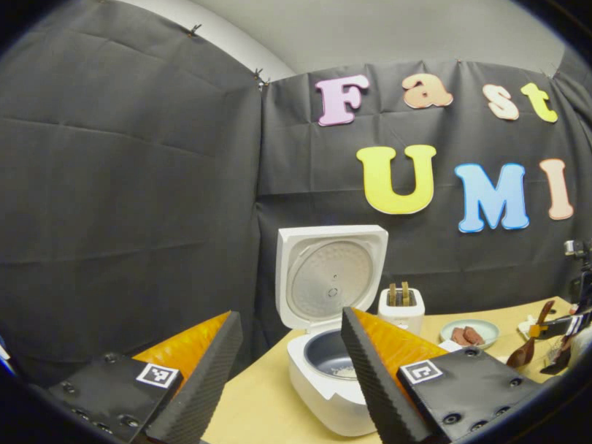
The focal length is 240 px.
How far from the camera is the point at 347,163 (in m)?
1.028

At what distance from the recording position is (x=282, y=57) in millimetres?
2395

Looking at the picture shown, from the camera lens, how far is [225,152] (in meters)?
1.016

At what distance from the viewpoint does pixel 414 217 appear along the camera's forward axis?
0.884m

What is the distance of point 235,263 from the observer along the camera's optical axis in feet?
3.439

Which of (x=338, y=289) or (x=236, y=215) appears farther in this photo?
(x=236, y=215)

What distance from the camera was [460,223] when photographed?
30.89 inches

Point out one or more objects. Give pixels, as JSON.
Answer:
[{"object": "spoon", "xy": [524, 353]}, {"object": "white rice cooker", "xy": [329, 402]}]

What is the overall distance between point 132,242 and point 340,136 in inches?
40.36

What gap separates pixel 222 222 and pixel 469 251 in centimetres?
107.4

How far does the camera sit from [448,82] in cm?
79.3

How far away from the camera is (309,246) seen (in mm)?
450

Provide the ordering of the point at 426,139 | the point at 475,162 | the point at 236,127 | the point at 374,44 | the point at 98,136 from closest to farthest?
1. the point at 98,136
2. the point at 475,162
3. the point at 426,139
4. the point at 236,127
5. the point at 374,44

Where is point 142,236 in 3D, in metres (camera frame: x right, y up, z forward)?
(-0.512, -0.063, 0.660)

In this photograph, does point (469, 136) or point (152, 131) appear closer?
point (152, 131)

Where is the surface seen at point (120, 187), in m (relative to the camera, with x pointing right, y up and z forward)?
(-0.559, 0.119, 0.584)

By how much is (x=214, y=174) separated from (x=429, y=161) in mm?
942

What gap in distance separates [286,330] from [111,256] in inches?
36.58
